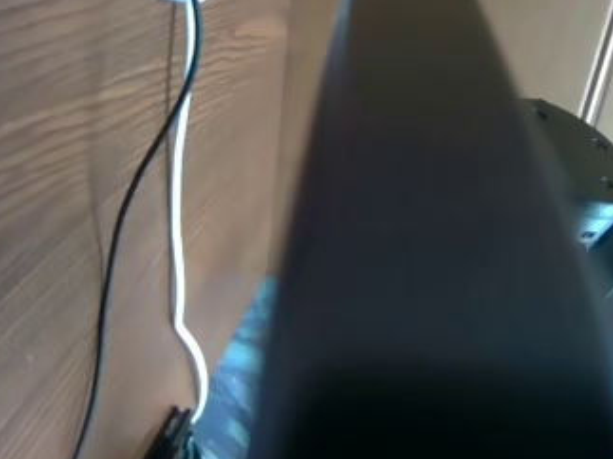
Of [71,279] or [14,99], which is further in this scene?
[71,279]

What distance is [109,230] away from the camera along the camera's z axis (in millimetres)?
432

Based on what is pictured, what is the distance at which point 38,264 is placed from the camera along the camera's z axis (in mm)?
358

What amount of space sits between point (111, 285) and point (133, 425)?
0.541ft

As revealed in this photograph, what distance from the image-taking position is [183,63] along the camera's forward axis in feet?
1.65

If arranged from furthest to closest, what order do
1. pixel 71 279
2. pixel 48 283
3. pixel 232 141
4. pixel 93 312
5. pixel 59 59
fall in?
pixel 232 141 > pixel 93 312 > pixel 71 279 > pixel 48 283 > pixel 59 59

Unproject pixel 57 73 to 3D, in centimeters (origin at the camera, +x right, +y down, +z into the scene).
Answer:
(-13.2, -8.4, 33.9)

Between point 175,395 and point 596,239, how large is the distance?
0.51 m

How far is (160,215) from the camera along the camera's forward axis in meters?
0.52

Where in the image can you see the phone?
(433,255)

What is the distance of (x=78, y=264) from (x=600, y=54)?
71.9 centimetres

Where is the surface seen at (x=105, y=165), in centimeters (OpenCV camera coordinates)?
(-12.9, -4.1, 40.9)

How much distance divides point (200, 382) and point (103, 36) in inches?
17.23

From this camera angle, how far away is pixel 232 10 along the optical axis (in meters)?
0.59

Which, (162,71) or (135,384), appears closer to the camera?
(162,71)

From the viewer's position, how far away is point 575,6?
77.7 centimetres

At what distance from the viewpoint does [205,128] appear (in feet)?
1.90

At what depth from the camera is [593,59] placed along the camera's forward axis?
801 mm
